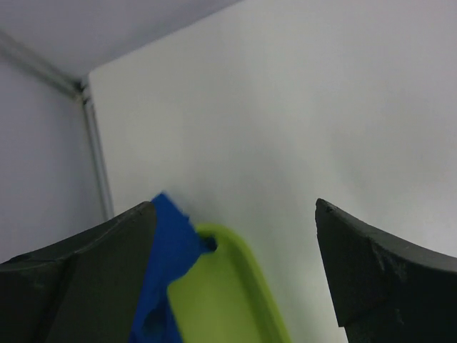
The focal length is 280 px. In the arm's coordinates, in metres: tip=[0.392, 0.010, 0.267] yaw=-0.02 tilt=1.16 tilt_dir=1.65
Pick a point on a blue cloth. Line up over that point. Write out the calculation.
Blue cloth: at (176, 249)
Where the gripper would land: (279, 234)
Gap right in the picture ≈ -0.107 m
Gap up in the picture ≈ -0.020 m
Picture right, in the arm's axes = (cos(yaw), sin(yaw)) = (cos(-0.02), sin(-0.02)) = (1.000, -0.020)
Picture up, in the arm's axes = (-sin(yaw), cos(yaw)) = (0.020, 1.000)
Move = gap right · picture right + gap up · picture up = -0.107 · (1.000, -0.020) + (-0.020) · (0.020, 1.000) = (-0.107, -0.018) m
New position = tip + move = (0.392, 0.010) + (-0.107, -0.018) = (0.285, -0.008) m
Length of the move = √((-0.107)² + (-0.018)²) = 0.109 m
Lined up to begin with (within 0.02 m)? 0.109 ≥ 0.02, so no
